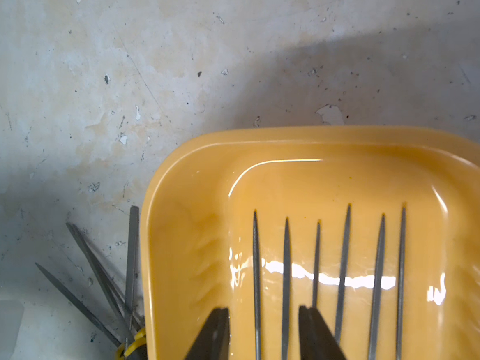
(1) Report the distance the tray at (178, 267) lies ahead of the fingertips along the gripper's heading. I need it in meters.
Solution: 0.054 meters
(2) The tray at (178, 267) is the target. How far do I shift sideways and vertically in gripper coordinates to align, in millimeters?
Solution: left 44 millimeters, down 30 millimeters
